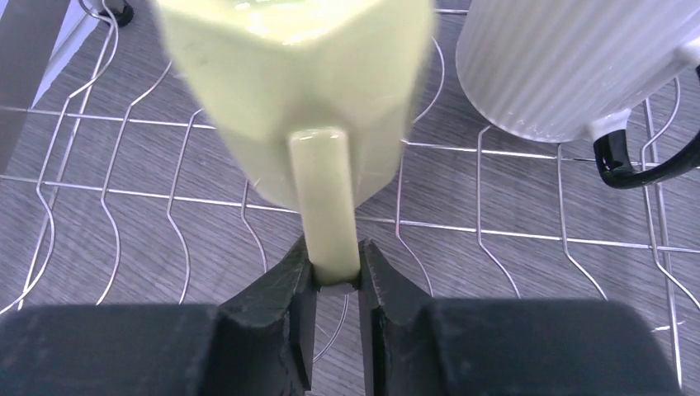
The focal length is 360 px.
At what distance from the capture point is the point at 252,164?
115 millimetres

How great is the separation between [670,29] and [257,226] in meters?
0.201

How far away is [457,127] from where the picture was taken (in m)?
0.228

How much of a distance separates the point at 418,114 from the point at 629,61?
0.127m

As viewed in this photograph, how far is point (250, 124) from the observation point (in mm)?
97

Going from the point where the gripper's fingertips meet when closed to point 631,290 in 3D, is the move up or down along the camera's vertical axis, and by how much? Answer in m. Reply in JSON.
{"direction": "down", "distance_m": 0.031}

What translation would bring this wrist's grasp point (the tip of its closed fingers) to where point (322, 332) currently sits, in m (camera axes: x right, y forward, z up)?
(-0.010, 0.052, -0.056)

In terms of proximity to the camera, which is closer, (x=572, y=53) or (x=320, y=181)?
(x=320, y=181)

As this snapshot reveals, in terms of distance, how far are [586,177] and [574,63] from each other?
11.5 cm

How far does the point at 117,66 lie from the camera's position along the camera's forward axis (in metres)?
0.261

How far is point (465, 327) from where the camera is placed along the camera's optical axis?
0.034 m

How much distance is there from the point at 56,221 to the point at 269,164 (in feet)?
0.686

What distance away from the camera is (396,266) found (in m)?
0.208

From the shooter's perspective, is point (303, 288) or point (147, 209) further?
point (147, 209)

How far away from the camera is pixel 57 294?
21.9cm

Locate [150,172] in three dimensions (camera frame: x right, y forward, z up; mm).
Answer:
(-130, 236, 20)

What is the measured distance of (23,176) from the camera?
243 mm

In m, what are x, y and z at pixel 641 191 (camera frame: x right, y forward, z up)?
(0.176, 0.210, 0.006)

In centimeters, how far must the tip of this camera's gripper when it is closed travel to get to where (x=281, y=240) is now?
7.7

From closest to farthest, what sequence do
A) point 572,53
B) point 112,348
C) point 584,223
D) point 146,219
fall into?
point 112,348, point 572,53, point 584,223, point 146,219

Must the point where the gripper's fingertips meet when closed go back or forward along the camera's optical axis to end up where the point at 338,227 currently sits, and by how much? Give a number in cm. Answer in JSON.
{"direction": "back", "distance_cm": 4.1}

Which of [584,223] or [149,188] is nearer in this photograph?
[584,223]

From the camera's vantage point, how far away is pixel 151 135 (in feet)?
0.799

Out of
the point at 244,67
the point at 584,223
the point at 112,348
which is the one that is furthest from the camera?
the point at 584,223

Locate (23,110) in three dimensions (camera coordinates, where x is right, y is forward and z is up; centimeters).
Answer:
(-19.1, 20.9, 5.4)

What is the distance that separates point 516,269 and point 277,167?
15.9 cm

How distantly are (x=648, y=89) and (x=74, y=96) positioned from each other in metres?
0.334
